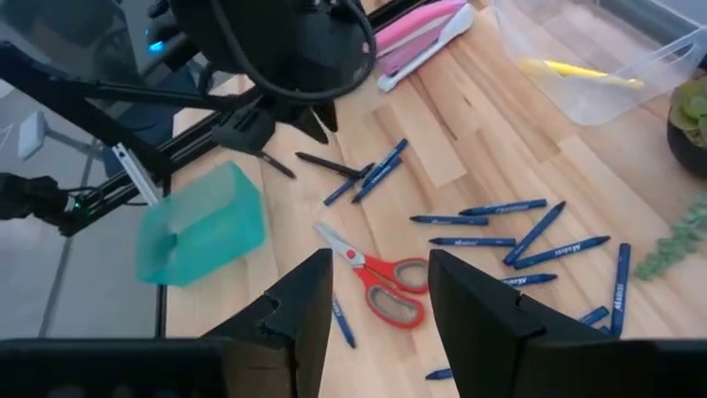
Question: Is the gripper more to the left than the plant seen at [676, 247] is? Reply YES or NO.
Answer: YES

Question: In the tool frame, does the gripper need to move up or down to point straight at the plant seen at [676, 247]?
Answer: down

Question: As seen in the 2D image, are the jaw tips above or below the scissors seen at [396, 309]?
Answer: above

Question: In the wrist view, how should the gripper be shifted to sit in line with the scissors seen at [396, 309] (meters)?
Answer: right: 0.038 m, then down: 0.184 m

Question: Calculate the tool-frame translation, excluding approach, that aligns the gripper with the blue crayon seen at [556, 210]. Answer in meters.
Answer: right: 0.197 m, then down: 0.078 m

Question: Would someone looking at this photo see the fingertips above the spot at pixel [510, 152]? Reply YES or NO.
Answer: NO

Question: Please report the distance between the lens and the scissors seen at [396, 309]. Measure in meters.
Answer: 0.380 m

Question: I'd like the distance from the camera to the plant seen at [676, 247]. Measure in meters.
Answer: 0.300 m

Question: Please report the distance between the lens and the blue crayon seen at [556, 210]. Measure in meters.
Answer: 0.358 m

